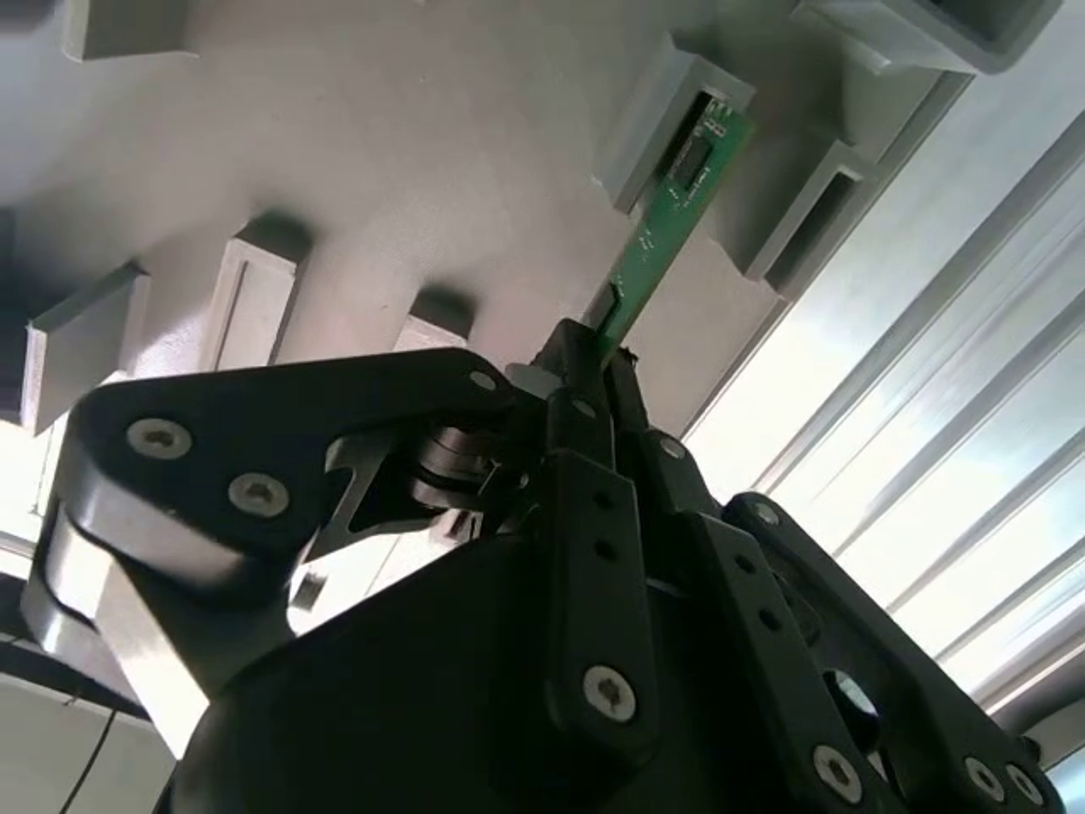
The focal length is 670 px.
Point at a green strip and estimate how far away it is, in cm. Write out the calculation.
Position in the image: (684, 195)
Edges: (600, 342), (732, 110)
Size in the image = √((732 − 600)² + (342 − 110)²) = 267 px
Real size ≈ 5.6 cm
Distance from the camera = focal length × real size ÷ size in the image = 670 × 5.6 ÷ 267 = 14.1 cm
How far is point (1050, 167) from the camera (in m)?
0.172
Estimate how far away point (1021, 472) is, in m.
0.223
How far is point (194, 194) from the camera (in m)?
0.170
